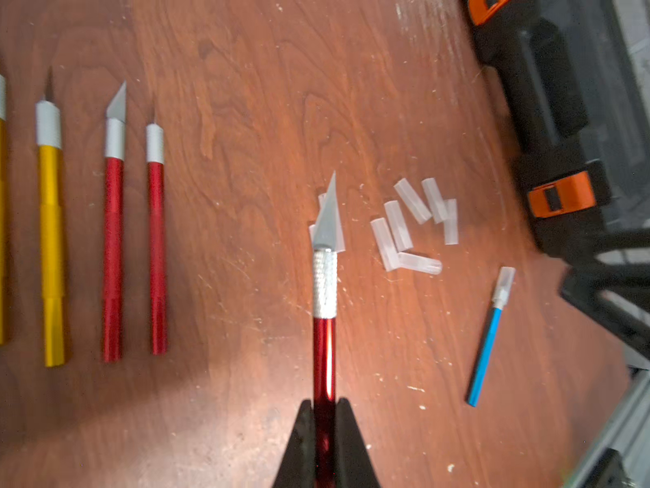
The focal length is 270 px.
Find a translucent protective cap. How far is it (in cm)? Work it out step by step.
Location: (507, 271)
Opposite edges: (497, 307), (509, 267)
Size in the image = √((509 − 497)² + (307 − 267)²) = 42 px
Real size ≈ 4.7 cm
Depth = focal length × real size ÷ size in the image = 270 × 4.7 ÷ 42 = 30.2 cm
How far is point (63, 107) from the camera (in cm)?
13.9
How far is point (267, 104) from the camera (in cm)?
19.7
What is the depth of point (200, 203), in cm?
16.5
